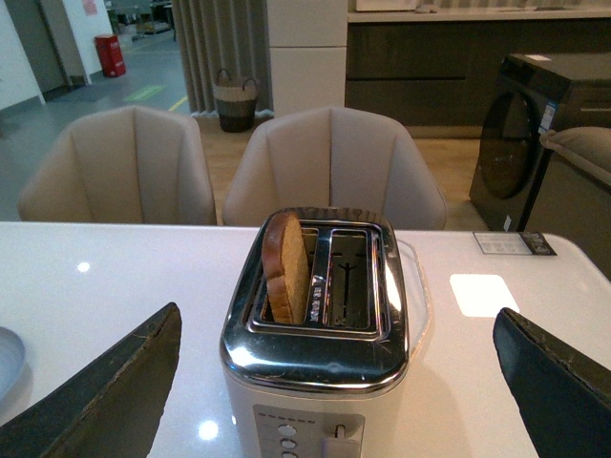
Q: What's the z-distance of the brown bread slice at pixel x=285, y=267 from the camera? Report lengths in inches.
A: 13.5
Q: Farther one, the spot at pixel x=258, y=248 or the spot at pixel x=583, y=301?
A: spot at pixel x=583, y=301
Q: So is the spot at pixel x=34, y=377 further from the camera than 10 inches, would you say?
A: yes
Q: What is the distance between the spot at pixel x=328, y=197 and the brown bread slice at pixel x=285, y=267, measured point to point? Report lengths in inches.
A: 24.5
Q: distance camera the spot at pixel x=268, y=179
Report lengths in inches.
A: 34.8
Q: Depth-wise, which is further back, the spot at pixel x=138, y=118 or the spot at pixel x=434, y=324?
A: spot at pixel x=138, y=118
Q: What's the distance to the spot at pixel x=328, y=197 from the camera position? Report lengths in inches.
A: 37.4
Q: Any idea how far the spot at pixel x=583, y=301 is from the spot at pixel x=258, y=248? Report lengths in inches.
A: 21.4
